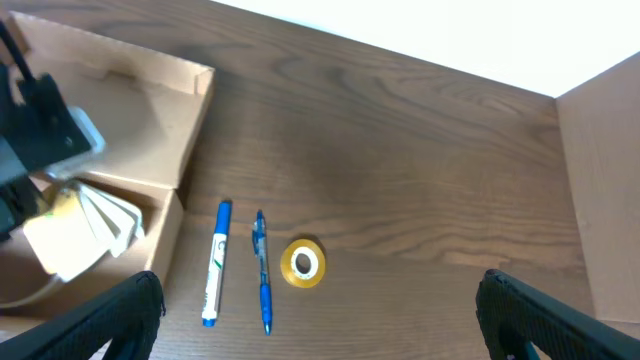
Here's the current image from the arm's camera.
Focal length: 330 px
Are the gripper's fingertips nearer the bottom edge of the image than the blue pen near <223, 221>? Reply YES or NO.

YES

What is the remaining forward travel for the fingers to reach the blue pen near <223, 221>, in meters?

0.26 meters

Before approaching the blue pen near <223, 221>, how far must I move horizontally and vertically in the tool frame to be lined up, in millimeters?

Left by 115 millimeters, then down by 138 millimeters

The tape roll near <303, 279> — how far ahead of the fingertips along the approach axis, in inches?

9 inches

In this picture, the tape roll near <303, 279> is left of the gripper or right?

Left

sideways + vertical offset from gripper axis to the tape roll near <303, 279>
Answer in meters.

Left by 0.02 meters, then down by 0.20 meters

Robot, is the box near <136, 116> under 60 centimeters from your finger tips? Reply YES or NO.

YES

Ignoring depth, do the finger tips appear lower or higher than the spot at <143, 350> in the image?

Higher

